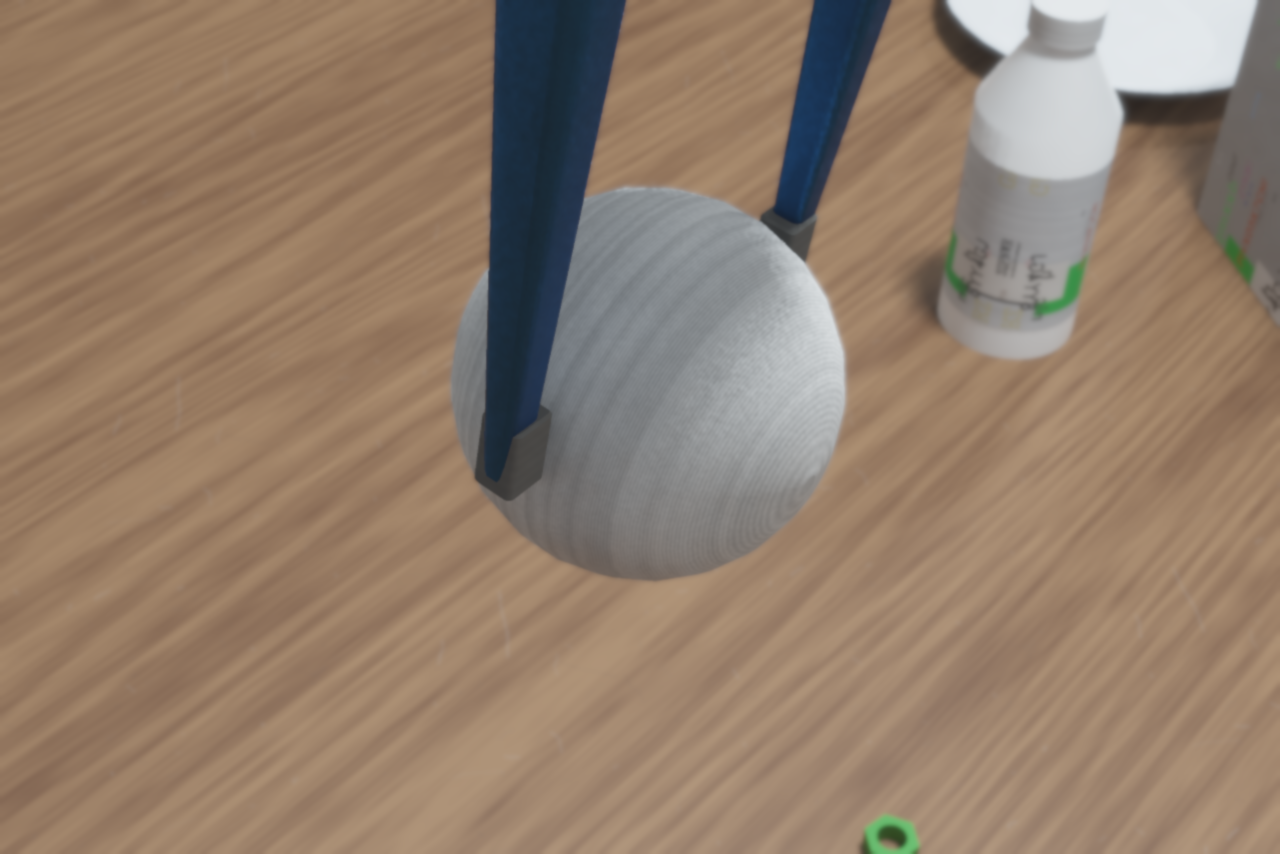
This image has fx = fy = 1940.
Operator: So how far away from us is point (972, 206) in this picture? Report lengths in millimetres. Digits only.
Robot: 798
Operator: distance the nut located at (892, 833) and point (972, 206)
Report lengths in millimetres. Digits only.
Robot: 282
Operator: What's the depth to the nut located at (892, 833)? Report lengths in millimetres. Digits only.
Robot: 635
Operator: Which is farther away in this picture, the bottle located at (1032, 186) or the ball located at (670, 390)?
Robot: bottle
